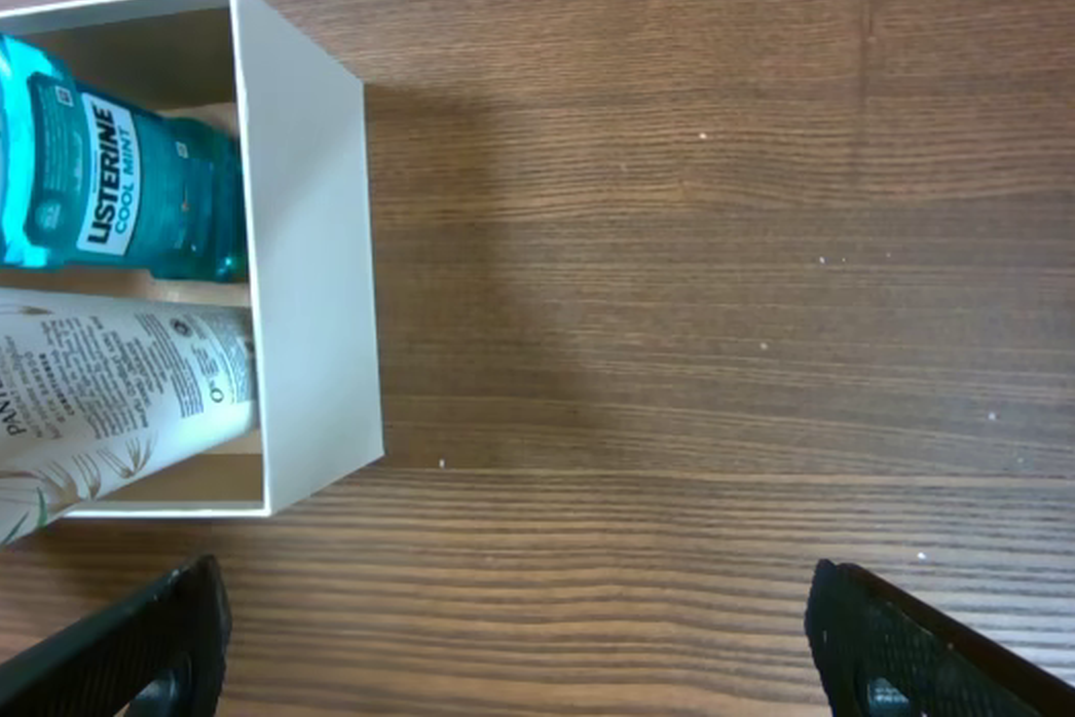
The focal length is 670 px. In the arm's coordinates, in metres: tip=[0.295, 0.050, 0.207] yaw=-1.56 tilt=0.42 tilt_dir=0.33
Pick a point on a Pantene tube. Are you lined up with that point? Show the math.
Pantene tube: at (58, 389)
Going straight down, the gripper lands at: (601, 405)
Error right in the picture: about -0.138 m
Error up in the picture: about 0.019 m
Picture right, in the arm's axes = (cos(yaw), sin(yaw)) = (cos(-1.56), sin(-1.56)) = (0.011, -1.000)
Picture up, in the arm's axes = (-sin(yaw), cos(yaw)) = (1.000, 0.011)
Move = error right * picture right + error up * picture up = -0.138 * (0.011, -1.000) + 0.019 * (1.000, 0.011) = (0.017, 0.138) m
Goal = tip + move = (0.295, 0.050) + (0.017, 0.138) = (0.312, 0.188) m
Length of the move = sqrt(0.017^2 + 0.138^2) = 0.139 m
Lined up (within 0.02 m)? 0.139 >= 0.02, so no
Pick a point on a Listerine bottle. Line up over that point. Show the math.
Listerine bottle: at (44, 179)
Going straight down, the gripper lands at: (601, 405)
Error right in the picture: about -0.179 m
Error up in the picture: about 0.085 m
Picture right, in the arm's axes = (cos(yaw), sin(yaw)) = (cos(-1.56), sin(-1.56)) = (0.011, -1.000)
Picture up, in the arm's axes = (-sin(yaw), cos(yaw)) = (1.000, 0.011)
Move = error right * picture right + error up * picture up = -0.179 * (0.011, -1.000) + 0.085 * (1.000, 0.011) = (0.083, 0.180) m
Goal = tip + move = (0.295, 0.050) + (0.083, 0.180) = (0.378, 0.230) m
Length of the move = sqrt(0.083^2 + 0.180^2) = 0.198 m
Lined up already (within 0.02 m)? 0.198 >= 0.02, so no
